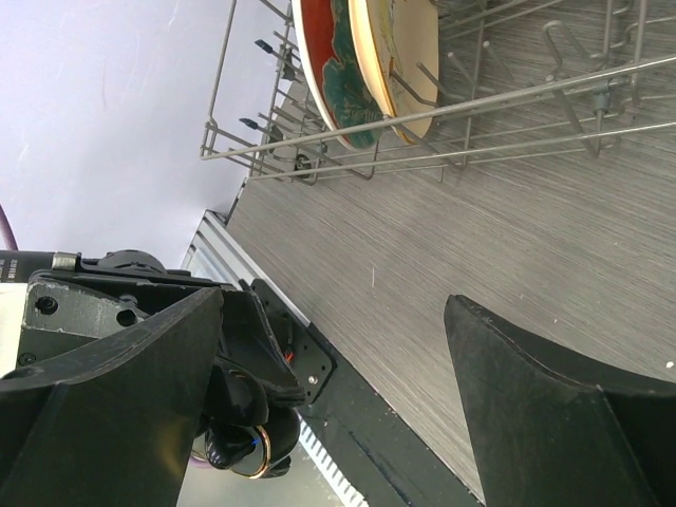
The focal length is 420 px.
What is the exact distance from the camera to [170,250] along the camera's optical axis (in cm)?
74.5

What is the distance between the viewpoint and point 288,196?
604mm

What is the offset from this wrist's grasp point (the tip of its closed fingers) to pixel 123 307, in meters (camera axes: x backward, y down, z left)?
(-0.026, 0.006, 0.090)

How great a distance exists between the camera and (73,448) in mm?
67

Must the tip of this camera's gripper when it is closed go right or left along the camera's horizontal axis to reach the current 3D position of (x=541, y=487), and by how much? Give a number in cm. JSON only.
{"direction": "right", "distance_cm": 4.3}

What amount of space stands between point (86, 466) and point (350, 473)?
44.3 cm

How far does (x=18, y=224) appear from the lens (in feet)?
1.90

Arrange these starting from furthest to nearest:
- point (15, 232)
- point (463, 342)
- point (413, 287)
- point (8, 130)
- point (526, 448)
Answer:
point (15, 232), point (8, 130), point (413, 287), point (463, 342), point (526, 448)

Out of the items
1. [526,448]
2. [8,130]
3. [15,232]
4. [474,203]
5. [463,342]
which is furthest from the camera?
[15,232]

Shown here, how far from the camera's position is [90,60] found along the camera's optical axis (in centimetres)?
53.2

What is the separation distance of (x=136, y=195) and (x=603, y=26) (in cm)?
63.8

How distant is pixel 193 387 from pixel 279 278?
47.2cm

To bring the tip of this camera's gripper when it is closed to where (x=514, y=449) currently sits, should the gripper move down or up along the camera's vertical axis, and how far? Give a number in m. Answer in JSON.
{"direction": "down", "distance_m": 0.026}

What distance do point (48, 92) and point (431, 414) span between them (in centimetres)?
60.1

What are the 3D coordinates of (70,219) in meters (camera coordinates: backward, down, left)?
(-0.615, -0.051, 0.404)

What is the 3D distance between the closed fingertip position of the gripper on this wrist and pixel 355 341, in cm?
34.7

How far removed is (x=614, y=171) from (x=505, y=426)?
322 millimetres

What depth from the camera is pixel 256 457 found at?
0.15m

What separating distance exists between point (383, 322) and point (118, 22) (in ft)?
1.66

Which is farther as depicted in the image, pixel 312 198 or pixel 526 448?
pixel 312 198

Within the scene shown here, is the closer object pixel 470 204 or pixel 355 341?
pixel 470 204

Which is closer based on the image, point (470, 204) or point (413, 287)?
point (470, 204)

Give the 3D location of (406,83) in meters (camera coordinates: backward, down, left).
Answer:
(-0.364, -0.149, -0.059)

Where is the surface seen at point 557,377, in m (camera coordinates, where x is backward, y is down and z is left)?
(-0.074, 0.023, -0.039)

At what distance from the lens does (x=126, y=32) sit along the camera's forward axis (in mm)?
538

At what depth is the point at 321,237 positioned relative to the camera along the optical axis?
547 mm

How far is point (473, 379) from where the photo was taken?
11.8 centimetres
